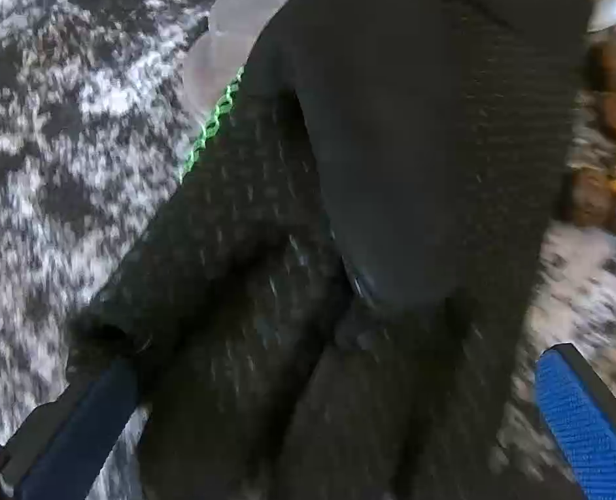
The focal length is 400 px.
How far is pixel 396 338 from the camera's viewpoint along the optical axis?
0.10 metres

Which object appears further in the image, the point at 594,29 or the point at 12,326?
the point at 594,29

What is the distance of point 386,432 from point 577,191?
0.09 meters

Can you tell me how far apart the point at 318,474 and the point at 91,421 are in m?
0.05

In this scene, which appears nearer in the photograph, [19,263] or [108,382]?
[108,382]

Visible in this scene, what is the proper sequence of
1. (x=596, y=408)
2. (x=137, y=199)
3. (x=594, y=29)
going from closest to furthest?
(x=596, y=408) → (x=137, y=199) → (x=594, y=29)

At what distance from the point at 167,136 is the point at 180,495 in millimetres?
100

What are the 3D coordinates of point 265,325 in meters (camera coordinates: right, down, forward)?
(-0.009, 0.016, 0.096)

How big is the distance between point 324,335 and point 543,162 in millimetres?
77

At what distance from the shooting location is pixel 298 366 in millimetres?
96

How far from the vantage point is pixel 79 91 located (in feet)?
0.44

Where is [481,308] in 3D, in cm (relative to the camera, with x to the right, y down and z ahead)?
(4.1, 1.5, 10.1)

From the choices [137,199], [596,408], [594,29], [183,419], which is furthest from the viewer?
[594,29]

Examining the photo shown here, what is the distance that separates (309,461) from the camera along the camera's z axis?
9.0 centimetres

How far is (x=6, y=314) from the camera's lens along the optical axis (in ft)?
0.35

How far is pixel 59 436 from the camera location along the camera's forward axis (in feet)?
0.23

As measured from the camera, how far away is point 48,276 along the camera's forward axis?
113mm

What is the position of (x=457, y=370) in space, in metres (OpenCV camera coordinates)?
(0.035, 0.029, 0.098)

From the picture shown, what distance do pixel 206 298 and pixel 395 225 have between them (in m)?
0.04

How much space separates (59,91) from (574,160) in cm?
18.5

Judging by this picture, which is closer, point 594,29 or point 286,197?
point 286,197

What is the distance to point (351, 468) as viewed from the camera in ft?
0.30

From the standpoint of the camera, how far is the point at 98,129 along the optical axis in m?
0.13
